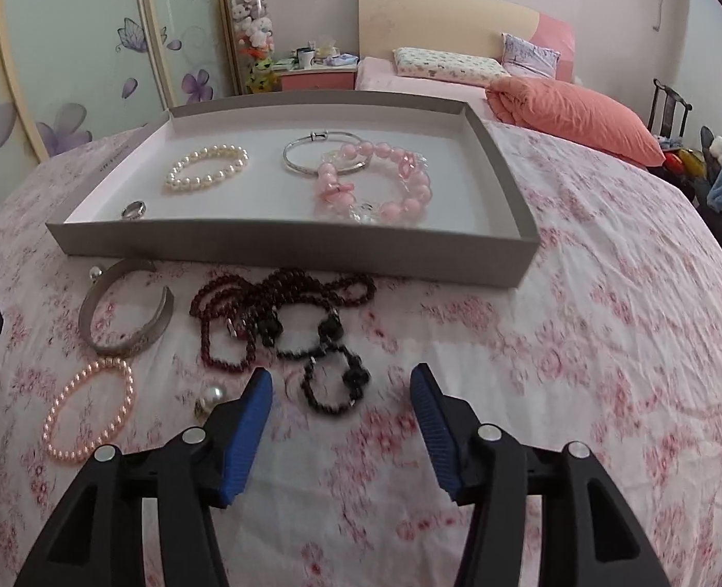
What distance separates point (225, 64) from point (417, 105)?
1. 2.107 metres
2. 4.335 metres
1
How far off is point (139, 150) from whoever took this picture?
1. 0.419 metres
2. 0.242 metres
2
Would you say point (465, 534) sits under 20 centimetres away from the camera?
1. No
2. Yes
2
